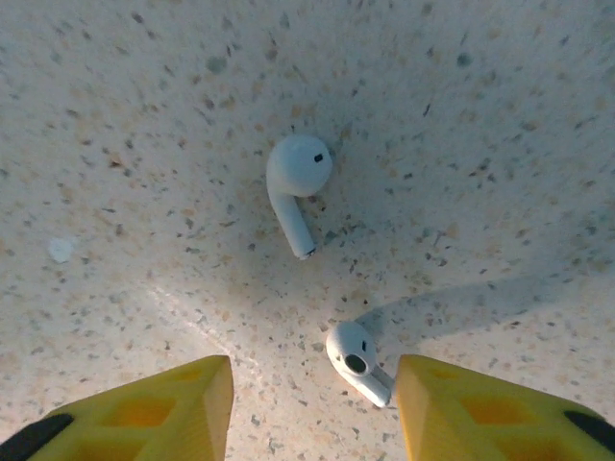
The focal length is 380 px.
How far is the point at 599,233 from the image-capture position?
10.5 centimetres

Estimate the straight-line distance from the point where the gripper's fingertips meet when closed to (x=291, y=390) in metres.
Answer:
0.034

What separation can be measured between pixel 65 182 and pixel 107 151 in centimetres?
1.6

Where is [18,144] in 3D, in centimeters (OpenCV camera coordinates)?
(-8.1, -2.5, 10.3)

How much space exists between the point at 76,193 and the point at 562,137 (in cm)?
13.4

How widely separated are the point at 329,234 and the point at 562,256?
6.7 centimetres

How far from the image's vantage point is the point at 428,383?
7.3 centimetres

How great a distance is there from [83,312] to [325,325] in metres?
0.076

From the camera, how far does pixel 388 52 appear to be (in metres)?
0.094

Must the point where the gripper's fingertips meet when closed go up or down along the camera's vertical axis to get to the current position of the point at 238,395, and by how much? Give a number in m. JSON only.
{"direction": "down", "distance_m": 0.018}

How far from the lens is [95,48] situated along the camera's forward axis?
9.6cm

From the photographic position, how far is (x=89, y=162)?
0.104 meters

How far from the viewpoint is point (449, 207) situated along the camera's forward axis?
0.342 ft

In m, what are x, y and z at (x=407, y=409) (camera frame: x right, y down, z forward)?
(0.022, 0.039, 0.084)

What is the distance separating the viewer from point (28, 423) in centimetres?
12.9

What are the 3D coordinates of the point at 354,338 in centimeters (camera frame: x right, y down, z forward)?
(1.3, 2.9, 10.6)

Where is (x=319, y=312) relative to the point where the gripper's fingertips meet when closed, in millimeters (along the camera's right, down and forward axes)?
(2, -11, 21)

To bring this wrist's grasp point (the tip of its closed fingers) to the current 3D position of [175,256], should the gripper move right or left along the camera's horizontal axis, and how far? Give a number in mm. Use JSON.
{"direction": "left", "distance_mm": 41}

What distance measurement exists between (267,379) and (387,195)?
70 mm

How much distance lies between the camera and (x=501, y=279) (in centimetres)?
10.9

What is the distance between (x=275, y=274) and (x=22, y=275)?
0.078 m

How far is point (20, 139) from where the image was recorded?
0.338ft
